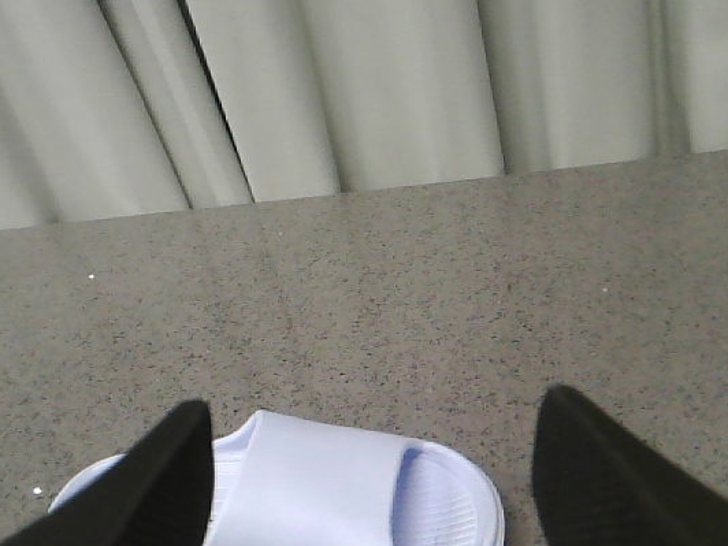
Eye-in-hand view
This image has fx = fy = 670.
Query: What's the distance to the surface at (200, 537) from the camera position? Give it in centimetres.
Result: 10.4 centimetres
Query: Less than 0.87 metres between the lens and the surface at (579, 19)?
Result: yes
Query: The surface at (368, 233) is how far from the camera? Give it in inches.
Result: 23.8 inches
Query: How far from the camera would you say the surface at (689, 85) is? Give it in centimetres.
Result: 59.0 centimetres
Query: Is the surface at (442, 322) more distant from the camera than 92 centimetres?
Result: no
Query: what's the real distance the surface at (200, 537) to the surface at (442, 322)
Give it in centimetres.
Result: 38.0 centimetres
